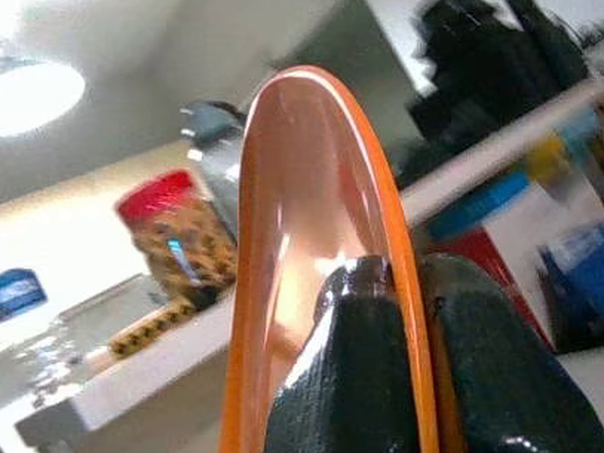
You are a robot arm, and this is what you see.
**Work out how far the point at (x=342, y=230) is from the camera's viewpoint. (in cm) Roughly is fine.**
Around 16 cm.

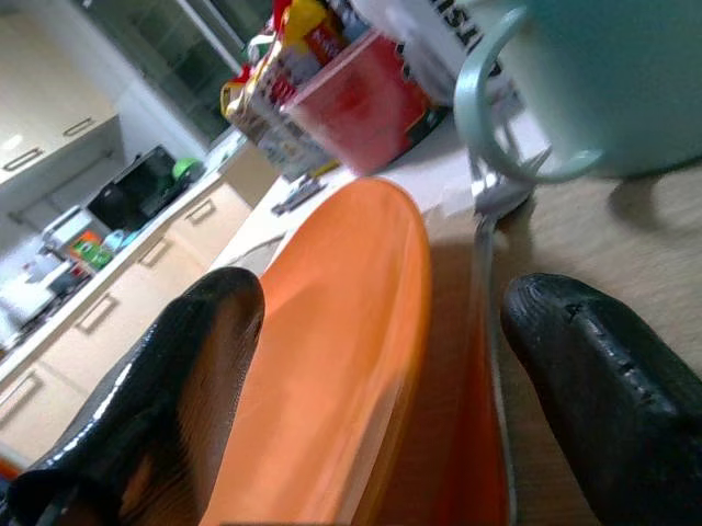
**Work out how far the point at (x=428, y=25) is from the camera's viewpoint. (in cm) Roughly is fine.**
Around 26 cm.

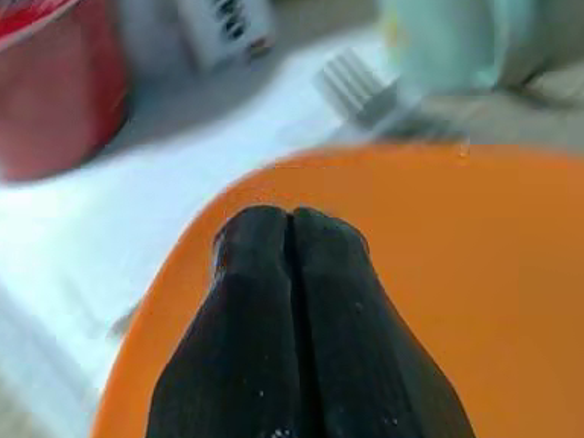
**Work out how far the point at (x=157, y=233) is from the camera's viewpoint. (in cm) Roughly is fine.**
Around 28 cm.

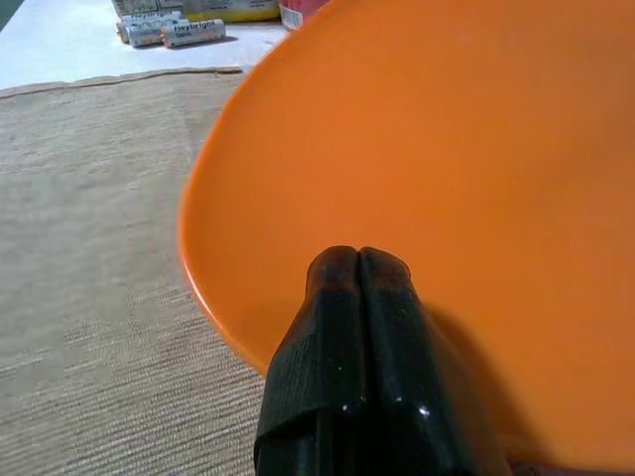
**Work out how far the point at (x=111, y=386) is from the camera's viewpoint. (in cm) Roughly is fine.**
Around 11 cm.

